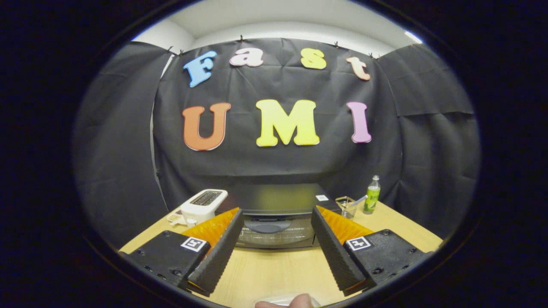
The camera is separated from the dark toaster oven located at x=276, y=214 by 301 mm.
The camera is separated from the white slot toaster located at x=203, y=206 by 370 mm.
The camera is separated from the point at x=273, y=224 by 289 mm.
The camera is separated from the green bottle located at x=372, y=195 by 468 mm.
The camera is separated from the point at x=370, y=220 by 431 mm.
